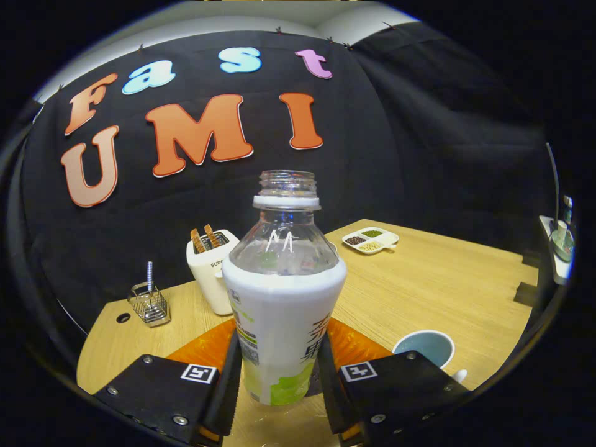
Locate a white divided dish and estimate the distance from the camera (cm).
(x=372, y=239), 60 centimeters

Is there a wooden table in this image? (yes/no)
yes

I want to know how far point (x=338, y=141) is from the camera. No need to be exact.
Point (x=338, y=141) sits about 79 centimeters away.

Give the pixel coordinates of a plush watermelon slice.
This photo doesn't show any plush watermelon slice.

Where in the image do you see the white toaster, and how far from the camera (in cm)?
(x=209, y=273), 33 centimeters

